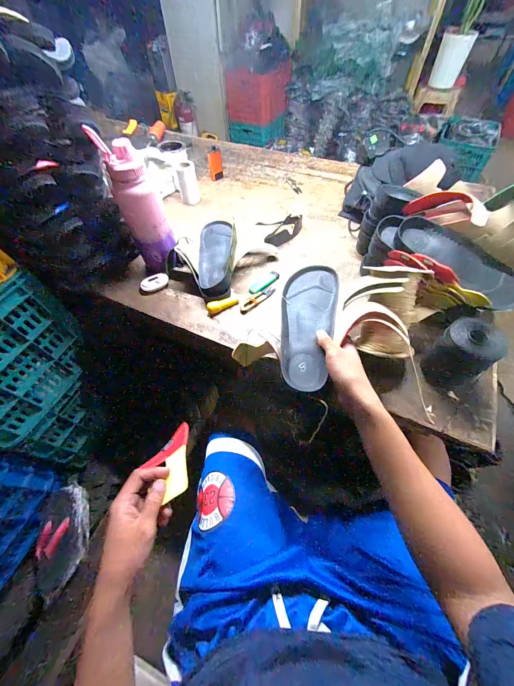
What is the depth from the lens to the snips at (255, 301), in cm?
60.0
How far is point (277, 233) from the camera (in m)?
0.70
